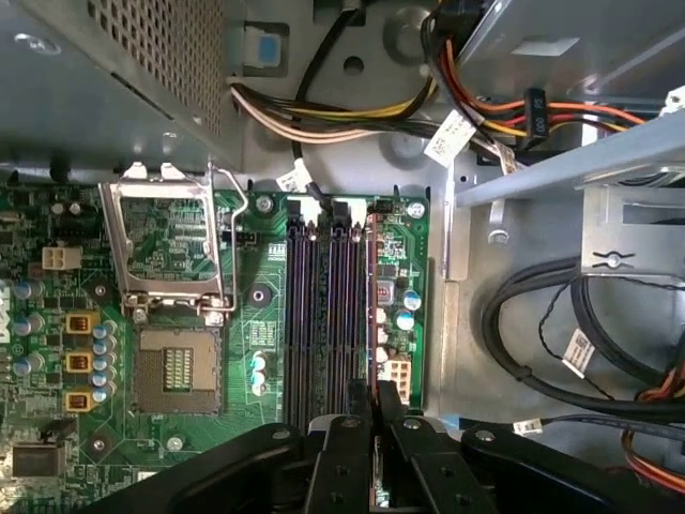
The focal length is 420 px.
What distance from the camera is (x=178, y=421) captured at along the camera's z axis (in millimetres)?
203

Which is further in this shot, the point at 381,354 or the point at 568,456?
the point at 381,354

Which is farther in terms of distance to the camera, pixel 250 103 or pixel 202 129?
pixel 250 103

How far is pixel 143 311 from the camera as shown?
0.647 feet

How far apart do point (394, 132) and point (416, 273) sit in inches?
2.66

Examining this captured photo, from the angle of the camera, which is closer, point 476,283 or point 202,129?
point 202,129

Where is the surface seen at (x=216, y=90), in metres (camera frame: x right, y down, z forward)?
(-0.048, -0.065, 0.160)

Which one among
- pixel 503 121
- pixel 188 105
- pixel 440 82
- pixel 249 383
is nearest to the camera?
pixel 188 105

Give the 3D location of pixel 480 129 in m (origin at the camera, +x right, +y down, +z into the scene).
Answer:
(0.055, -0.053, 0.168)

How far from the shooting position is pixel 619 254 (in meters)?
0.163

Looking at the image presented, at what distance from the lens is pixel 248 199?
0.199m

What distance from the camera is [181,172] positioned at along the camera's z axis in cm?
17.2

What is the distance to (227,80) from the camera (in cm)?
17.6

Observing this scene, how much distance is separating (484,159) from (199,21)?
13.7 centimetres

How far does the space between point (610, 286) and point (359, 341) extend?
0.134 m

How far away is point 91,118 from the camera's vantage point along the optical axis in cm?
11.5

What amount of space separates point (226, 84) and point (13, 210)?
118mm

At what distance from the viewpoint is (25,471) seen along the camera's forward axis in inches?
7.85

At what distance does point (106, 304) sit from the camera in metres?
0.198

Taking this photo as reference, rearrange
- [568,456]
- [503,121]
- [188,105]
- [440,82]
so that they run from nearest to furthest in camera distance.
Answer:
[568,456] < [188,105] < [440,82] < [503,121]

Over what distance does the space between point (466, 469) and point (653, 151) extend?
0.072 metres

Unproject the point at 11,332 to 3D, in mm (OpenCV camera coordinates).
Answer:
(-157, 33, 197)

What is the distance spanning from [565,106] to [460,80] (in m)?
0.051
